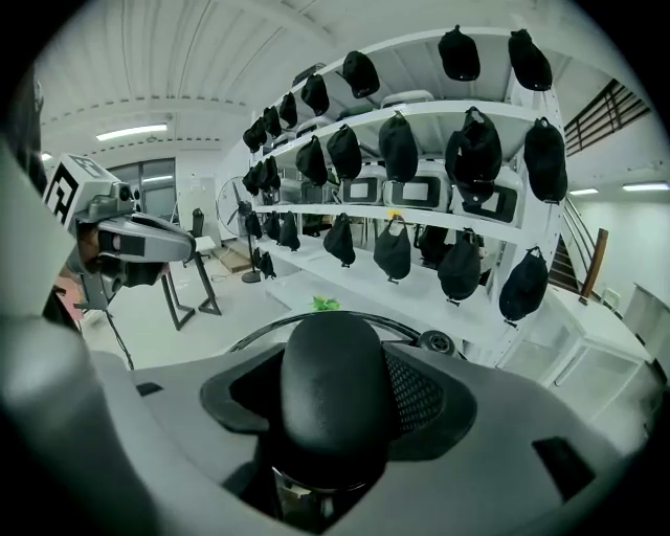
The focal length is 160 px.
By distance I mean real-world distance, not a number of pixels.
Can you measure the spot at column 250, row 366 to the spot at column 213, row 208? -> approximately 491.8 centimetres
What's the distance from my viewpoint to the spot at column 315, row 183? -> approximately 80.7 centimetres
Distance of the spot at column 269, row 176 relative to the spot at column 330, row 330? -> approximately 122.6 centimetres
